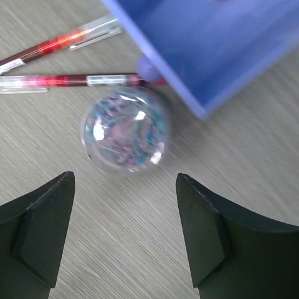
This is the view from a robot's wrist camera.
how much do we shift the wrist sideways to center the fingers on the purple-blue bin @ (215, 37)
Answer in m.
right by 0.065
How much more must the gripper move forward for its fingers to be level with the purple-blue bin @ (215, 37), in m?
0.092
